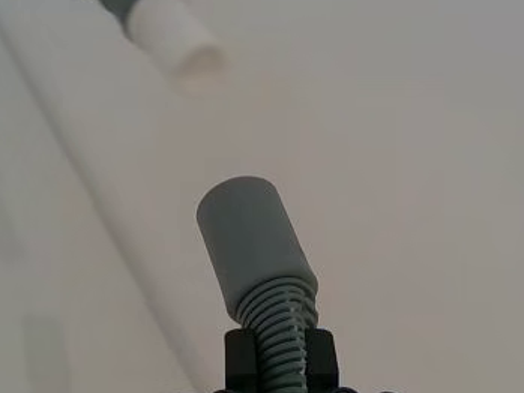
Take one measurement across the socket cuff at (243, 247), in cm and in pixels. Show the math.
Actual size: about 2.6 cm
Edges: (211, 259), (293, 231)
Size in the image = sqrt((293 - 211)^2 + (259 - 231)^2) = 87 px
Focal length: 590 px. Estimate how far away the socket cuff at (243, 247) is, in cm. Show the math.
Distance from the camera = focal length * actual size / size in the image = 590 * 2.6 / 87 = 17.6 cm
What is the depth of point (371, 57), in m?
0.493
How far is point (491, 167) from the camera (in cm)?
44.4
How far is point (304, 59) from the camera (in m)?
0.498
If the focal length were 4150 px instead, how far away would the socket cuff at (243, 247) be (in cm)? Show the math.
Distance from the camera = focal length * actual size / size in the image = 4150 * 2.6 / 87 = 124.0 cm
